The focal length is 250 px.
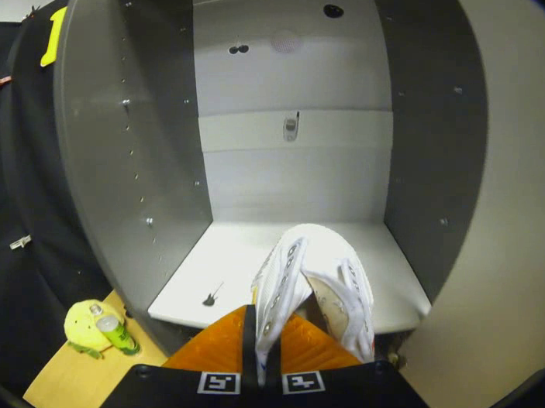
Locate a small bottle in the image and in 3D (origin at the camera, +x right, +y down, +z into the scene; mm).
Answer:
[116, 333], at (-317, 310, 385)

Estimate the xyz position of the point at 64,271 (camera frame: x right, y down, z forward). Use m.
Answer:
(-0.705, 0.270, 0.622)

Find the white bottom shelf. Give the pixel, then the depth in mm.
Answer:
[219, 275], 337 mm

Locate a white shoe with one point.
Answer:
(315, 282)

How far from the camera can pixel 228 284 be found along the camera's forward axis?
317 millimetres

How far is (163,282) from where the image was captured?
11.94 inches

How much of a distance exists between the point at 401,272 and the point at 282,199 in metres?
0.263

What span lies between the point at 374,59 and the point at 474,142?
28.0 centimetres

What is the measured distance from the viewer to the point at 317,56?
13.99 inches

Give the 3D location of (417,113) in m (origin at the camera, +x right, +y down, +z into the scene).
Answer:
(0.202, -0.142, 0.290)

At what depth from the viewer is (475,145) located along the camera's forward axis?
17.1cm

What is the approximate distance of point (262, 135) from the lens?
42.8 centimetres

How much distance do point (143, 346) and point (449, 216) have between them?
675mm

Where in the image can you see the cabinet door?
(529, 221)

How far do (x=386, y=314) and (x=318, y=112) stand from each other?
1.182ft

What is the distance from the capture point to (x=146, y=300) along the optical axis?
10.20 inches

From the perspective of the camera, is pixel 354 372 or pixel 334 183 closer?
pixel 354 372

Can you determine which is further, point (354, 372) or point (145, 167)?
point (145, 167)

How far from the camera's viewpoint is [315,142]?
1.389 feet

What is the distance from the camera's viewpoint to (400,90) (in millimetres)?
332

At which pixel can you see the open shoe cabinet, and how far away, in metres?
(125, 143), 0.232 metres

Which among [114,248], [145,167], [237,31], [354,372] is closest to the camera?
[354,372]
